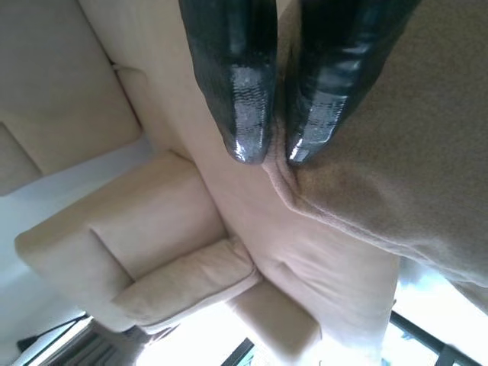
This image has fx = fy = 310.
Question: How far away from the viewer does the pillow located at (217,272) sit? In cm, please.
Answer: 101.1

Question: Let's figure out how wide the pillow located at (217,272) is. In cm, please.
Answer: 19.6

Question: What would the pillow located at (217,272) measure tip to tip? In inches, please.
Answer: 17.4

